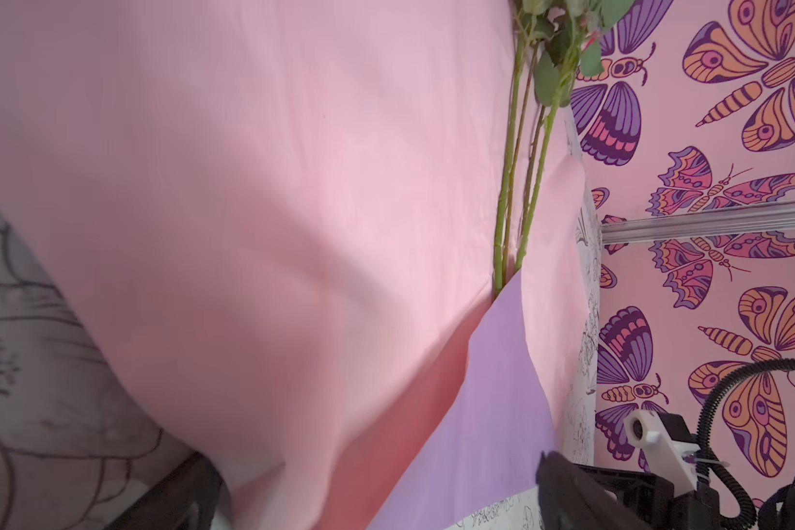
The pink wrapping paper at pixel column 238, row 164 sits 9.7 centimeters from the gripper's fingertips.
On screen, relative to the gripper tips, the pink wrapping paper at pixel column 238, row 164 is higher.
